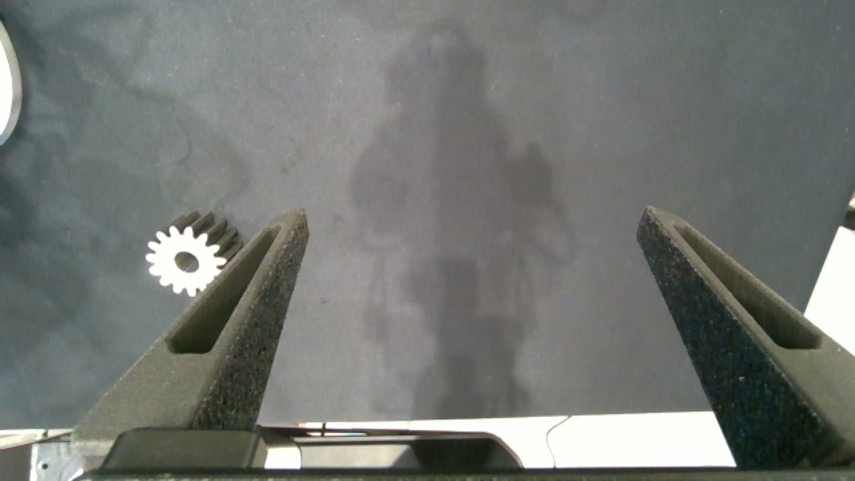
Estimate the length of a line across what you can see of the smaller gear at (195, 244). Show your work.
Real span ~ 5.5 cm
Endpoints: (159, 280), (221, 219)
Span in the image = sqrt((221 - 159)**2 + (280 - 219)**2) = 87 px
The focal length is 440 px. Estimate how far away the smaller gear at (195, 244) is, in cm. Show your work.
Distance from the camera = focal length * real span / span in the image = 440 * 5.5 / 87 = 27.8 cm
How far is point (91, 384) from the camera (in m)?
0.351
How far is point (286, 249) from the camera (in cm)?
11.0
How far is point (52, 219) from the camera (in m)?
0.297
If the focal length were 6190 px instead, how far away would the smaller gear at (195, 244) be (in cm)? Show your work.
Distance from the camera = focal length * real span / span in the image = 6190 * 5.5 / 87 = 391.3 cm
